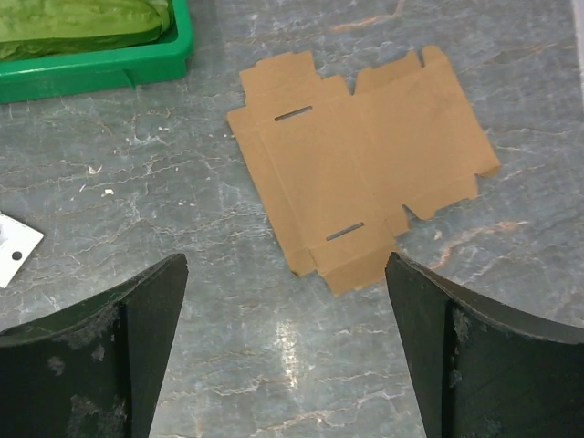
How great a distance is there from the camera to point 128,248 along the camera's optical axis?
1.035 feet

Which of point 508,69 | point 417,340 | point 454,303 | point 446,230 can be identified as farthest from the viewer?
point 508,69

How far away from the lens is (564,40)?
1.334ft

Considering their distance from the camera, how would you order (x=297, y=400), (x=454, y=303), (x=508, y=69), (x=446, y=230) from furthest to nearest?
(x=508, y=69)
(x=446, y=230)
(x=297, y=400)
(x=454, y=303)

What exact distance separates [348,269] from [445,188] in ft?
0.432

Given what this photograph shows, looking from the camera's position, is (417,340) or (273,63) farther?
(273,63)

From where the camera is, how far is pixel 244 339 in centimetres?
31.6

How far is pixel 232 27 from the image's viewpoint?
359 mm

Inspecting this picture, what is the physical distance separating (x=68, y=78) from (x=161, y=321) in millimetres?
273

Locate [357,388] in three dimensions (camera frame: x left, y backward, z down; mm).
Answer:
(-60, -322, 153)

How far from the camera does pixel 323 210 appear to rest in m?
0.341

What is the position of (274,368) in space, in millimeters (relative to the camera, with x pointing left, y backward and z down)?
(14, -316, 132)

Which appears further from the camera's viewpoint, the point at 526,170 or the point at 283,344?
the point at 526,170

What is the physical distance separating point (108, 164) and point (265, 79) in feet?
0.556

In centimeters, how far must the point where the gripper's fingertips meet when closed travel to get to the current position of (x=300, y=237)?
18.5

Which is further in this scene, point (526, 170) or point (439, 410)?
point (526, 170)

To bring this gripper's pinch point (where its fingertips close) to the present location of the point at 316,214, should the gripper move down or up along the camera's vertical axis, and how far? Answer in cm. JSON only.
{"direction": "up", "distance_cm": 2.3}

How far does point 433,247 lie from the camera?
1.148 feet

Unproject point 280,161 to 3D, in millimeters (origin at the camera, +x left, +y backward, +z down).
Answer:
(9, -343, -56)

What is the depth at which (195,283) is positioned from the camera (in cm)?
31.8

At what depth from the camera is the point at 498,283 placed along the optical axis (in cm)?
35.3

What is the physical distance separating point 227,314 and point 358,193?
167 mm

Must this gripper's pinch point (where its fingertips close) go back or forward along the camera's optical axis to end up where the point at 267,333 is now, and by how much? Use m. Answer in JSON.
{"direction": "forward", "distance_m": 0.170}

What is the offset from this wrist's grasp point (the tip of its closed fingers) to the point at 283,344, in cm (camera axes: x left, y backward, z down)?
(0.4, -17.0, 9.4)

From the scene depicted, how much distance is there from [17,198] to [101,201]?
0.071 meters

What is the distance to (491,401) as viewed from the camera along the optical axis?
75mm

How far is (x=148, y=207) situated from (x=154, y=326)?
228 mm
